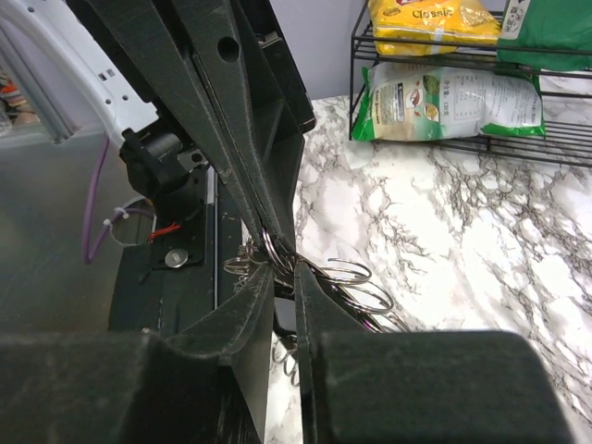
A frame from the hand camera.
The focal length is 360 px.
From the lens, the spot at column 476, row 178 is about 0.527 m away.
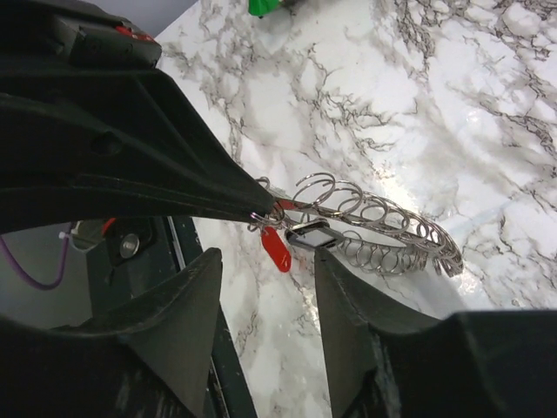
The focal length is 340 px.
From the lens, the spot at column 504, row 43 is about 0.295 m away.
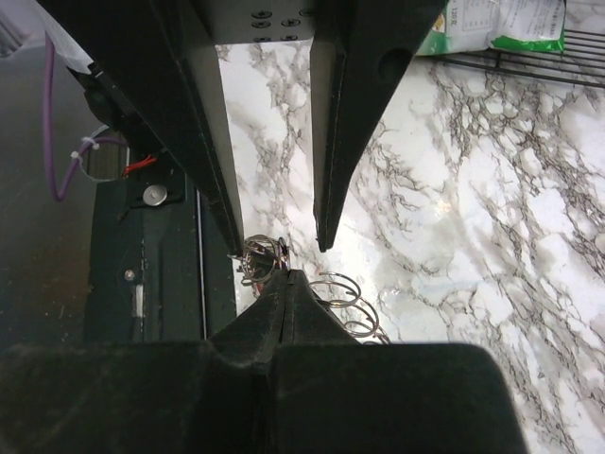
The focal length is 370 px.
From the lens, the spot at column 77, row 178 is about 0.475 m away.
